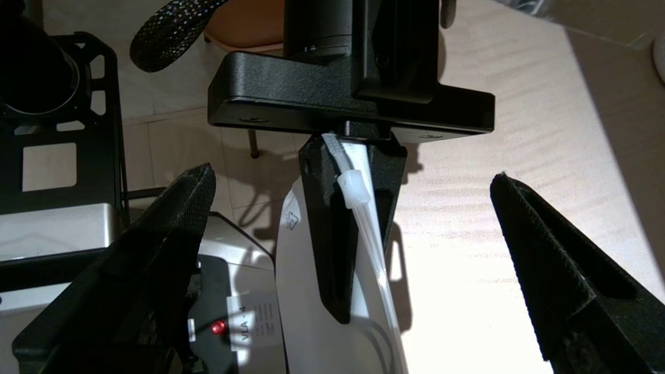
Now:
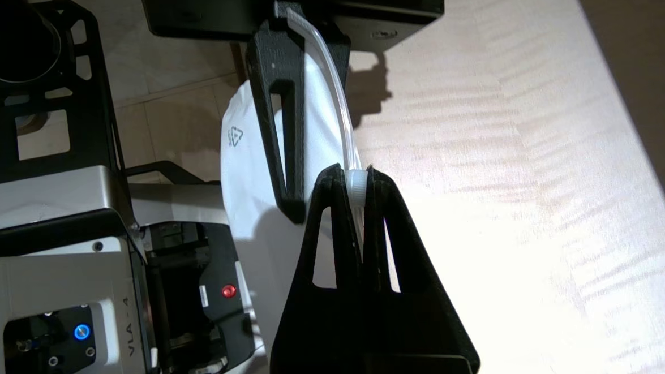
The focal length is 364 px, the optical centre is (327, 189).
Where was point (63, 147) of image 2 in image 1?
[69, 181]
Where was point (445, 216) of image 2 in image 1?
[456, 307]
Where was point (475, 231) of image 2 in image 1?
[485, 325]
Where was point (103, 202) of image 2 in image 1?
[104, 241]
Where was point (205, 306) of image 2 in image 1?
[192, 341]
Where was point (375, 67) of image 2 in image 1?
hidden
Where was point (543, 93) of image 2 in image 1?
[556, 189]
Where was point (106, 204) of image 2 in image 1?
[106, 243]
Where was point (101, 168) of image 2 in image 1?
[106, 206]
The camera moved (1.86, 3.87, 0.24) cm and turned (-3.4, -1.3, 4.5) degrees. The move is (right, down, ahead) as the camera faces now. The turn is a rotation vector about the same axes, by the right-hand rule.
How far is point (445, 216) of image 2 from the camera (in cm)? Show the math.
In image 1: (456, 307)
Lens distortion: small
Corrected for the turn = (456, 307) rotated by (3.4, 1.3, -4.5) degrees = (471, 274)
Shift in y = 274 - 216 = 58 px
Pixels from centre = 274 - 189 = 85 px
Depth = (focal length × move down - pixels from centre × move ahead) / shift = (364 × 3.87 - 85 × 0.24) / 58 = (1408.68 - 20.4) / 58 = 1388.28 / 58 = 23.9 cm
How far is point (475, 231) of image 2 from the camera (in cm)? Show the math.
In image 1: (485, 325)
Lens distortion: small
Corrected for the turn = (485, 325) rotated by (3.4, 1.3, -4.5) degrees = (501, 289)
Shift in y = 289 - 231 = 58 px
Pixels from centre = 289 - 189 = 100 px
Depth = (focal length × move down - pixels from centre × move ahead) / shift = (364 × 3.87 - 100 × 0.24) / 58 = (1408.68 - 24) / 58 = 1384.68 / 58 = 23.9 cm
